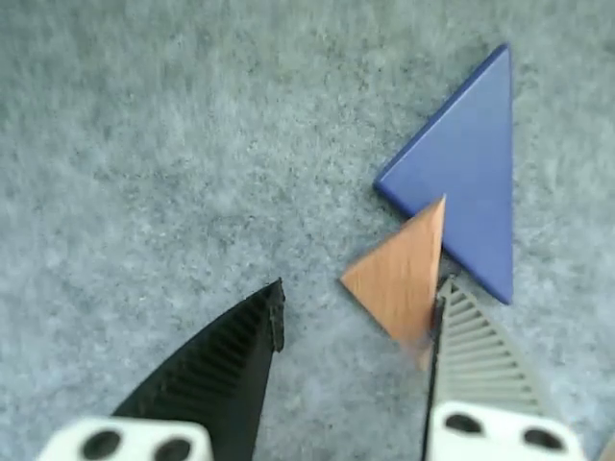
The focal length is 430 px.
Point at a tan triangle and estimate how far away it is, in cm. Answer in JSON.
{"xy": [391, 280], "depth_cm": 11.2}
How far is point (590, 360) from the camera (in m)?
0.12
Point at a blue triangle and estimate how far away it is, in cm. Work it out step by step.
Location: (457, 157)
Edge pixels: (379, 174), (511, 173)
Size in pixels = √((511 - 379)² + (174 - 173)²) = 132 px
True size ≈ 3.4 cm
Distance = focal length × true size / size in pixels = 430 × 3.4 / 132 = 11.1 cm
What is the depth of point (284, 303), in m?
0.12
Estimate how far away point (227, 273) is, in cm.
12.4
